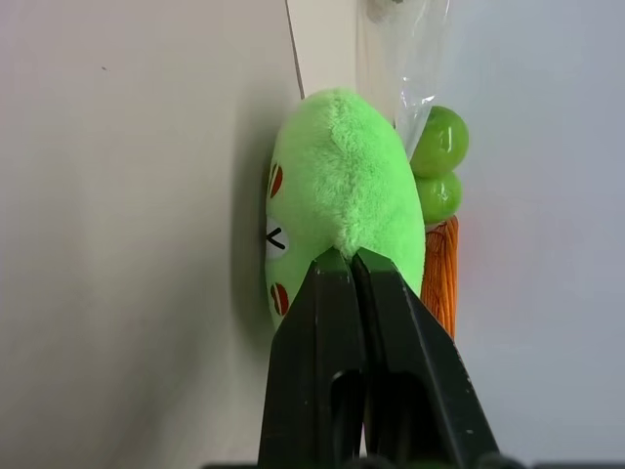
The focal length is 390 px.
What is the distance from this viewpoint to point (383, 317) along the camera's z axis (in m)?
0.068

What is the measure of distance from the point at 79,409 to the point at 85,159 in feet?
0.172

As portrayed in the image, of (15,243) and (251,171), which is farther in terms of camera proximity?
(251,171)

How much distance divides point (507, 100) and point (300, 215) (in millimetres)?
477

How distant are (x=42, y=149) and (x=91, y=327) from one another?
37 millimetres

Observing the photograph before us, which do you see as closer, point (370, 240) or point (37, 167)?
point (37, 167)

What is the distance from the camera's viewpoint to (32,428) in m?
0.074

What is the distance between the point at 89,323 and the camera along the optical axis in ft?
0.264

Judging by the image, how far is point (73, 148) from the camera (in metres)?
0.077

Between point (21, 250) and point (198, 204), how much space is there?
0.158 feet

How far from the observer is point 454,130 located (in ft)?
1.291

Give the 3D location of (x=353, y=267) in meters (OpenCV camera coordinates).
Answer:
(0.009, 0.008, 0.091)

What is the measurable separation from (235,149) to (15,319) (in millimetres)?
80

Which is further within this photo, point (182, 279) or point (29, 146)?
point (182, 279)

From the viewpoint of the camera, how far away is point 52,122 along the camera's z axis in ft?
0.240

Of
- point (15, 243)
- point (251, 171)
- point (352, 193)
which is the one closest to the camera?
point (15, 243)

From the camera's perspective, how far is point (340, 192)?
0.332ft

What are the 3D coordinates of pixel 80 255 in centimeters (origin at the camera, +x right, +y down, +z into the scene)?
(-4.8, 0.4, 7.8)

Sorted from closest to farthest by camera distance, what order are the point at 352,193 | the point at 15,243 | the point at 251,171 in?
the point at 15,243, the point at 352,193, the point at 251,171

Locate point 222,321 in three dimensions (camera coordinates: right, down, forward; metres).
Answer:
(-0.028, 0.027, 0.121)

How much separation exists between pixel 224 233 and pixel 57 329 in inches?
2.21

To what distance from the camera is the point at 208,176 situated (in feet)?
0.379

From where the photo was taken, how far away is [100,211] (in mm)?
82
